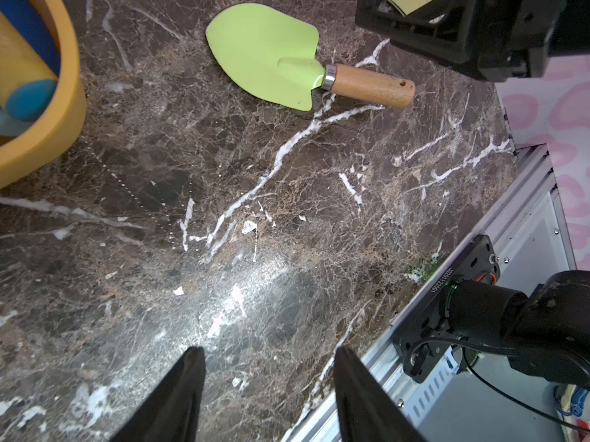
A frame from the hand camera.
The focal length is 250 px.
Question: So how far away from us is the storage box at <18, 161> in this picture? Reply in plain English.
Answer: 3.7 inches, roughly.

Question: How far into the scene is the metal rail at <521, 183>, counting from the camera? Reply in plain English.
Answer: I'd say 16.4 inches.

Question: From the camera, how far is the surface at <201, 302>? Reply in plain English.
Answer: Its depth is about 7.5 inches.

Question: Distance of the surface at <78, 327> from the lens? Reply in plain English.
Answer: Approximately 5.9 inches.

Question: From the storage box at <18, 161>, how far is the metal rail at <521, 183>? Reply in plain English.
Answer: About 22.2 inches, straight-line.

Question: Next: the surface at <103, 355> or the surface at <342, 322>, which is closer to the camera? Reply in plain English.
Answer: The surface at <103, 355> is nearer the lens.

